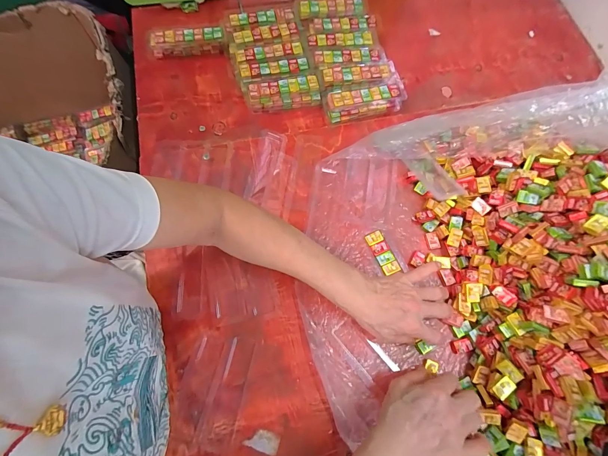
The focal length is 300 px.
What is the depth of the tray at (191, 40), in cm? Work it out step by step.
Opposite edges: (149, 44), (224, 38)
Physical size ≈ 14.2 cm
Apparent size = √((224 - 149)² + (44 - 38)²) = 75 px
Depth = focal length × physical size / apparent size = 300 × 14.2 / 75 = 56.8 cm
